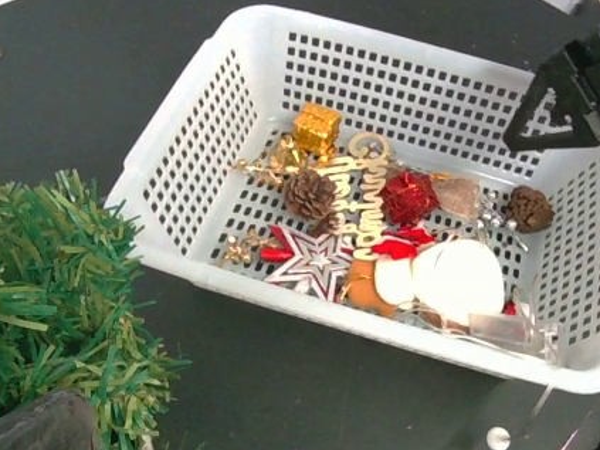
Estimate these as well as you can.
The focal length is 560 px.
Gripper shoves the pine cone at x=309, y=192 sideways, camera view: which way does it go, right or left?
left
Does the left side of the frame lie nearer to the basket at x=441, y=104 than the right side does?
no
